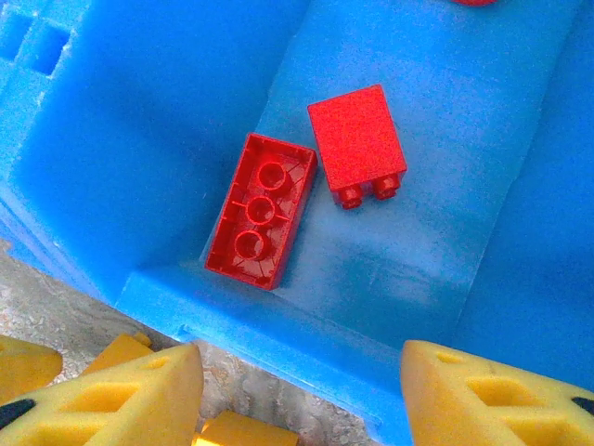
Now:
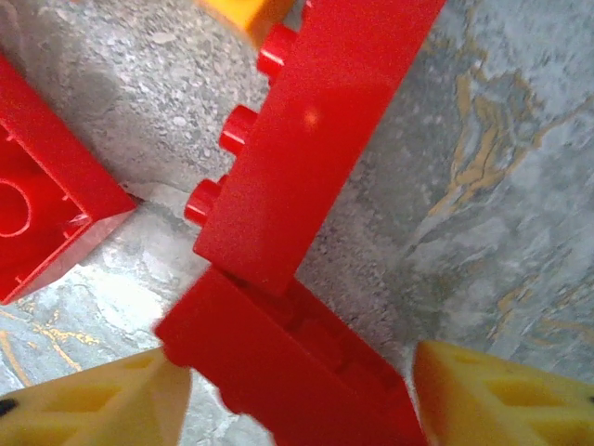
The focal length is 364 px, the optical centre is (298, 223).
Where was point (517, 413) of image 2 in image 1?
on the gripper
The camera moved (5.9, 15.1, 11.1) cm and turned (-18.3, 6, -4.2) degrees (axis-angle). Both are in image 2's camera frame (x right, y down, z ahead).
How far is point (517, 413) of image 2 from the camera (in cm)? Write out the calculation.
Match in image 1: it moves with the camera, so can't triangulate
Depth by eye ≈ 5.8 cm
